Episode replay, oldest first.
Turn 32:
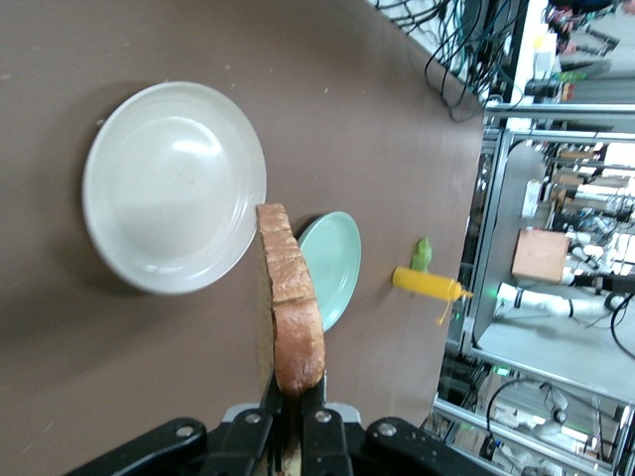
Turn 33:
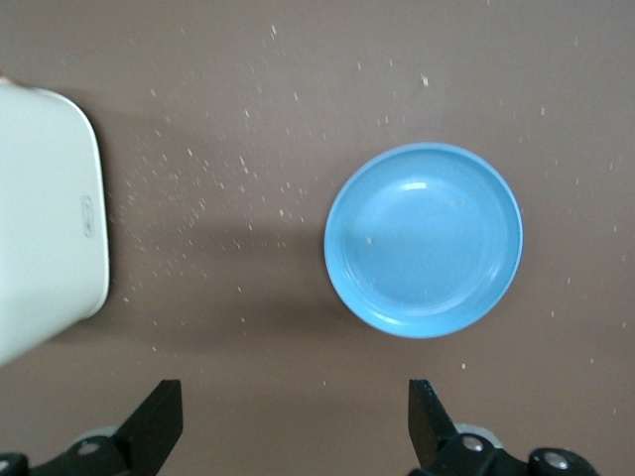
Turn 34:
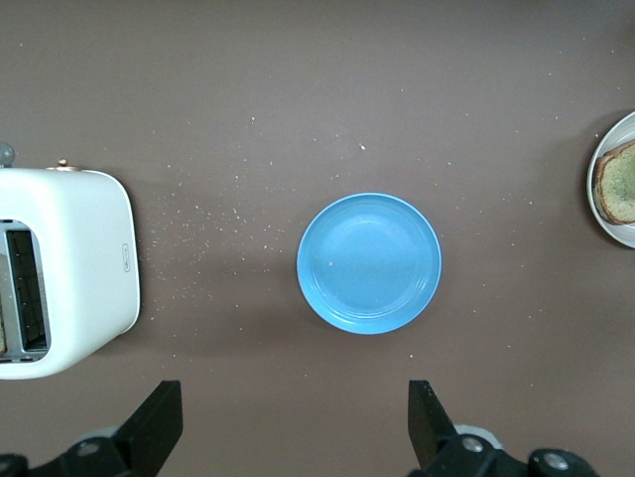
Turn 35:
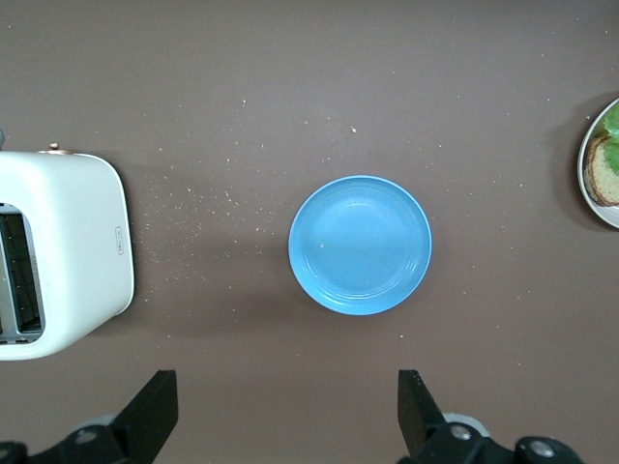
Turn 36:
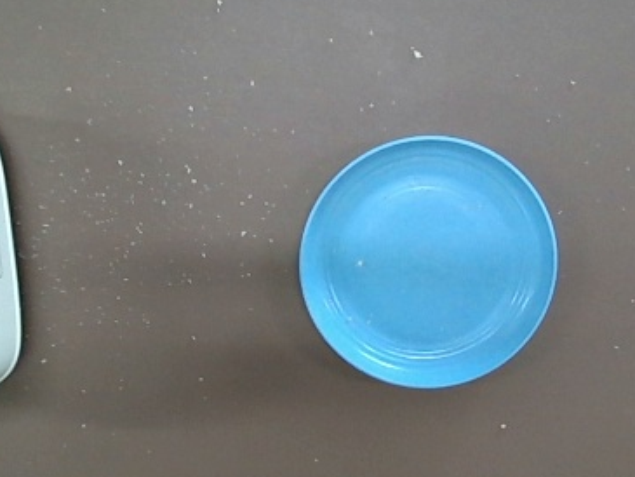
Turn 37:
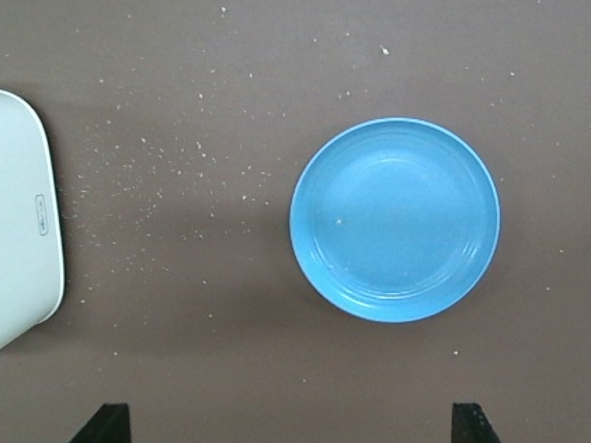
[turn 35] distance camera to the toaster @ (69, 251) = 39.6 cm.
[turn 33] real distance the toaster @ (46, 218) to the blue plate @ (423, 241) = 34.3 cm.
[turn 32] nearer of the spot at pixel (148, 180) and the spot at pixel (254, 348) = The spot at pixel (148, 180).
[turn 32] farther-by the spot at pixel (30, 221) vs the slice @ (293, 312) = 15.2 cm.
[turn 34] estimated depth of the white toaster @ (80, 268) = 41.0 cm.
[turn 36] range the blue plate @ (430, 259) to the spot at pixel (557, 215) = 10.8 cm.
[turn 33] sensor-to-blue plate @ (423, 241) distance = 40.2 cm.
